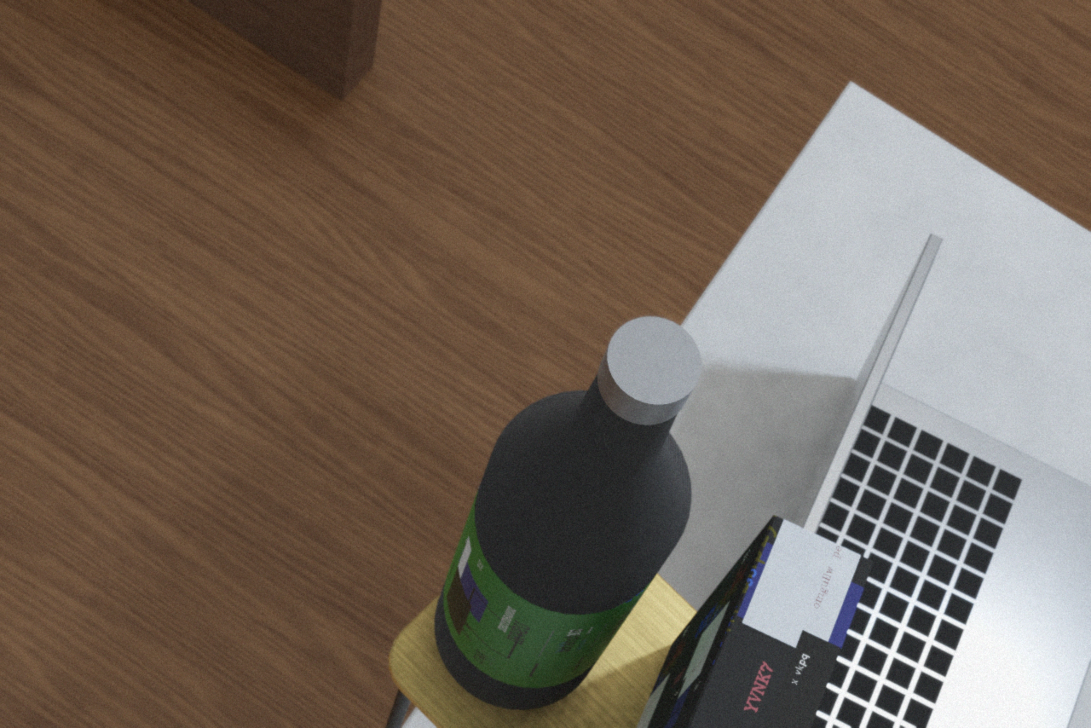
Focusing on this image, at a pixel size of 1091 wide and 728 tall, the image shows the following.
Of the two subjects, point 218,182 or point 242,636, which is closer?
point 242,636

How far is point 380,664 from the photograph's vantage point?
2.135m

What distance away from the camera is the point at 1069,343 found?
1337 mm

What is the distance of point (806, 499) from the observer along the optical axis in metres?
1.179

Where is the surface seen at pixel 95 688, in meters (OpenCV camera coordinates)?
(-0.479, 0.345, 2.077)

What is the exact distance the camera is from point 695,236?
7.913 ft

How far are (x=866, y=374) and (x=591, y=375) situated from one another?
1.197 metres

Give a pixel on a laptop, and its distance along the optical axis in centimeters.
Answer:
(949, 563), 124.4 centimeters

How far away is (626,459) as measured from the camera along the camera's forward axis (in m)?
0.644

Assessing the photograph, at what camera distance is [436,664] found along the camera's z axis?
867 millimetres

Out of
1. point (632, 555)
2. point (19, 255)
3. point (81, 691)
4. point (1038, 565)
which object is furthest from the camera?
point (19, 255)

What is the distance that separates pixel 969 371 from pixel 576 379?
102.3 cm

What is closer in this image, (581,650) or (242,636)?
(581,650)

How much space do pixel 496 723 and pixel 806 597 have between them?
0.202m

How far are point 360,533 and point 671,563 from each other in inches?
39.66

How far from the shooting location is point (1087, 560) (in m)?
1.260

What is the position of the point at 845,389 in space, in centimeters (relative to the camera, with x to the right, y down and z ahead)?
(19.9, 1.7, 129.7)

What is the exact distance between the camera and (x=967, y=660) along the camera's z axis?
1.220 m
